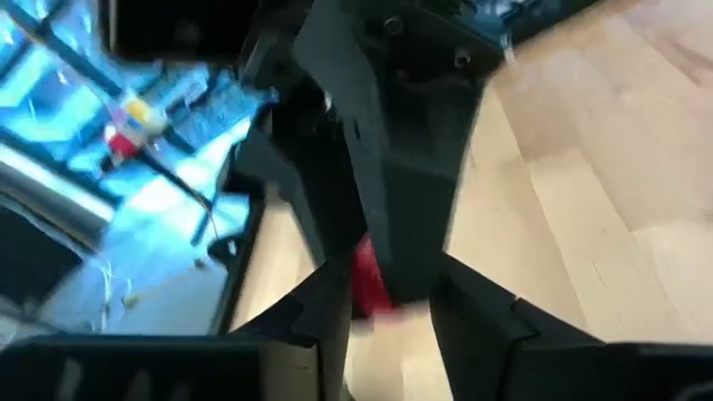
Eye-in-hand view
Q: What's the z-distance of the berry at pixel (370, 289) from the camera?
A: 100 millimetres
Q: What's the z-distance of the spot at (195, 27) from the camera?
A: 134 millimetres
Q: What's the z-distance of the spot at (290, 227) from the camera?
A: 516 millimetres
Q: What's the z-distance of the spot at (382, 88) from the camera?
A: 108 millimetres
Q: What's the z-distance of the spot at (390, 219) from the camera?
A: 101 millimetres
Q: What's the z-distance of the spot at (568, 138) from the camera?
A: 334 millimetres
